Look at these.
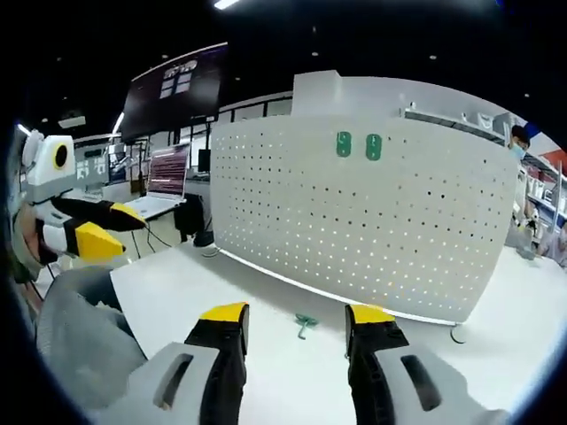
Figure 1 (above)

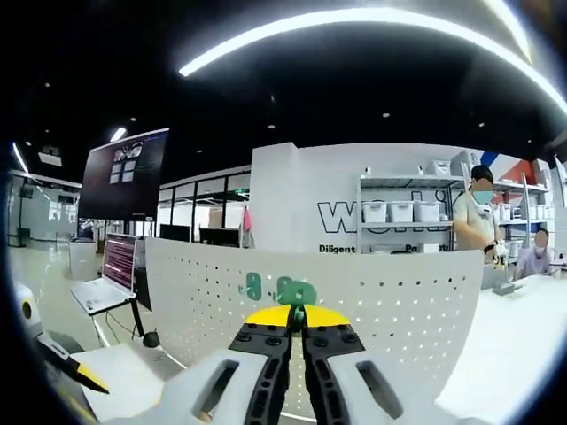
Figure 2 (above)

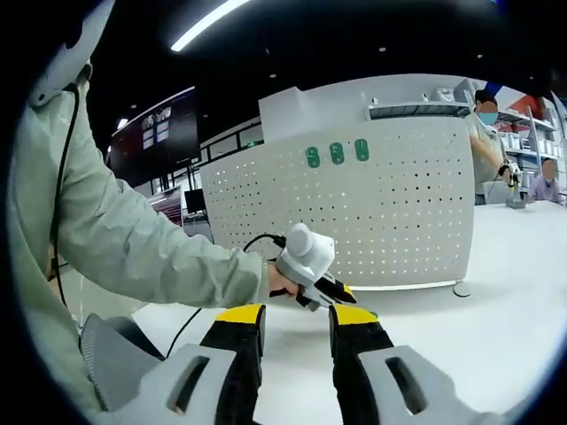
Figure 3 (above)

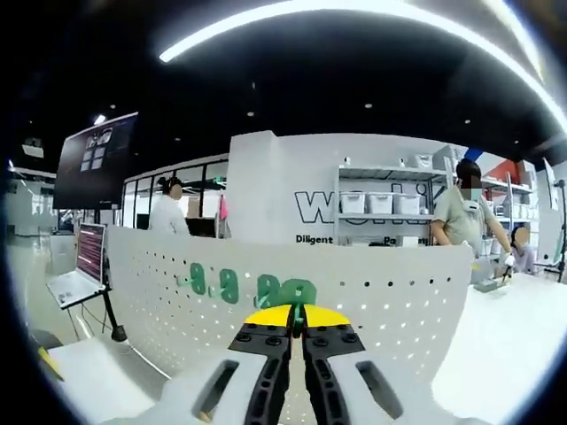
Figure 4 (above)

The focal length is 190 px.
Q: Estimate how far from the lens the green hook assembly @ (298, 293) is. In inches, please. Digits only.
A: 4.7
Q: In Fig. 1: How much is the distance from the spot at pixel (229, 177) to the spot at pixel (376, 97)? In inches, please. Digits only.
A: 108.6
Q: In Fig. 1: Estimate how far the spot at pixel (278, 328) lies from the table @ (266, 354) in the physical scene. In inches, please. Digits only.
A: 2.5
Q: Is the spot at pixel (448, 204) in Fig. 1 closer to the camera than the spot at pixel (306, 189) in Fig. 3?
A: Yes.
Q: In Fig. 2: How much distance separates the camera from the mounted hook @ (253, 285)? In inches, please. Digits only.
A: 10.4
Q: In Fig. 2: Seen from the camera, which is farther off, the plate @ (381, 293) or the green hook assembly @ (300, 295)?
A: plate
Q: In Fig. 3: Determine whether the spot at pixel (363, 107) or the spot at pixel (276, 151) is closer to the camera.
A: spot at pixel (276, 151)
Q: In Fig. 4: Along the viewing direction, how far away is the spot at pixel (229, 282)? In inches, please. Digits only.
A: 8.0
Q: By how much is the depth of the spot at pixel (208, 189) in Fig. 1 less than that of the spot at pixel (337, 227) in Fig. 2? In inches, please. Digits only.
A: 14.2
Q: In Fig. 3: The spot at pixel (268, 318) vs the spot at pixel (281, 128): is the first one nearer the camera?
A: Yes.
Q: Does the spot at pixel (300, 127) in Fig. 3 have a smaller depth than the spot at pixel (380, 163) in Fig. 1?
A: No.
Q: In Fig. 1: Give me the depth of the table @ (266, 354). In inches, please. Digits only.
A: 9.2
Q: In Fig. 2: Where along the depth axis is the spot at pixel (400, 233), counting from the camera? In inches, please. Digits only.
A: 93.7
